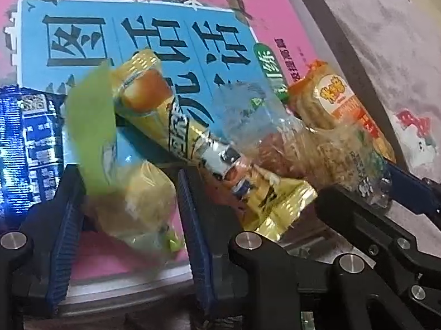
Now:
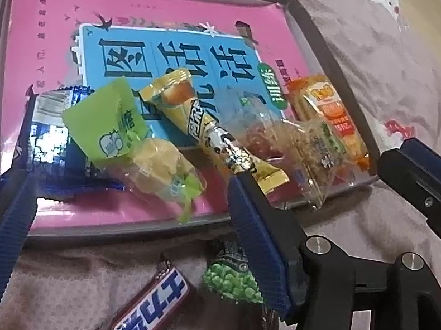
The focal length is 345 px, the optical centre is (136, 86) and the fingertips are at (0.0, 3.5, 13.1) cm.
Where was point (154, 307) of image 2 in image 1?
out of view
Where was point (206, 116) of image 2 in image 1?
[193, 125]
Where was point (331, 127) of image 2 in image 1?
[365, 134]
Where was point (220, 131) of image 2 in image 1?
[219, 147]
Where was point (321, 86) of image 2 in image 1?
[330, 80]
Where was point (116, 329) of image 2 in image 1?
out of view
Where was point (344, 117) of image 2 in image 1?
[363, 118]
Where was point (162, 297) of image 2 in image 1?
out of view
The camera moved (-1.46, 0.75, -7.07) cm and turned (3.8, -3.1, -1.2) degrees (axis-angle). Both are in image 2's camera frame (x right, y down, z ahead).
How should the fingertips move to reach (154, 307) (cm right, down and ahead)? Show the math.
Same point in image 1: out of view, so can't triangulate
Depth by eye: about 15.3 cm
Right of the camera: about 0.9 cm
Down from the camera: about 11.5 cm
From the fingertips = (right, down, depth) - fingertips = (0.9, 11.5, 15.3) - (0.0, 3.5, 13.1) = (0.9, 8.0, 2.2) cm
Between the fingers? no
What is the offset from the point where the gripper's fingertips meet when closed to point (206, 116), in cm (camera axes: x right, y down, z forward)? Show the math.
Same point in image 1: (193, 125)
Lens distortion: small
Without the rotation = (193, 125) rotated by (-3.8, 3.1, 1.2) degrees = (212, 150)
Parallax in y = 150 - 116 = 34 px
Pixels from centre = 150 - 86 = 64 px
Depth = (focal length * move down - pixels from centre * move ahead) / parallax = (345 * 0.75 - 64 * (-7.07)) / 34 = (258.75 - (-452.48)) / 34 = 711.23 / 34 = 20.9 cm
Right of the camera = (x - centre x) * depth / focal length = (206 - 136) * 20.9 / 345 = 4.2 cm
Down from the camera = (y - centre y) * depth / focal length = (116 - 86) * 20.9 / 345 = 1.8 cm
From the fingertips = (right, down, depth) - fingertips = (4.2, 1.8, 20.9) - (0.0, 3.5, 13.1) = (4.2, -1.7, 7.8) cm
Between the fingers? no
